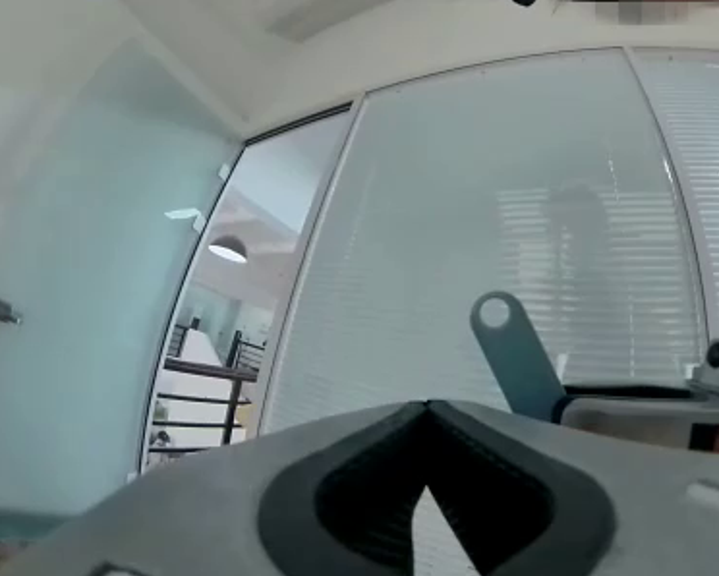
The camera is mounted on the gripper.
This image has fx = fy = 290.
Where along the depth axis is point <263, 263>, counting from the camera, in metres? roughly 3.297 m
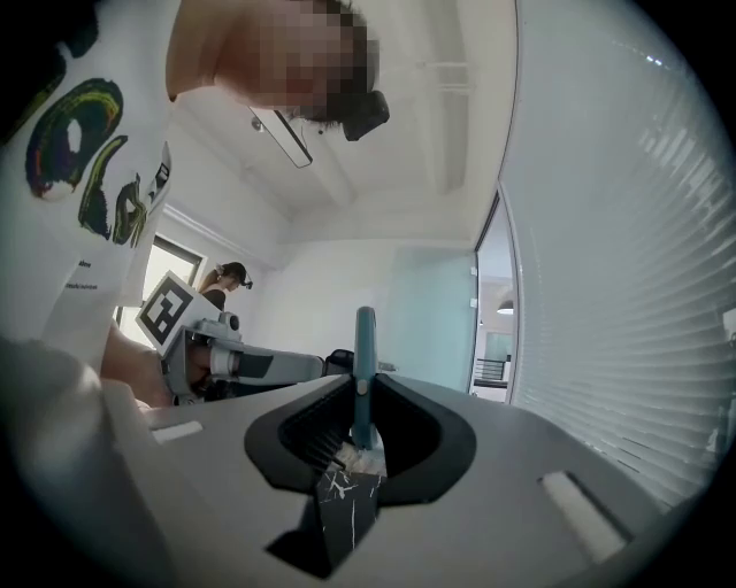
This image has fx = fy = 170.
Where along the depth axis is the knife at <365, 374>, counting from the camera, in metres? roughly 0.108 m
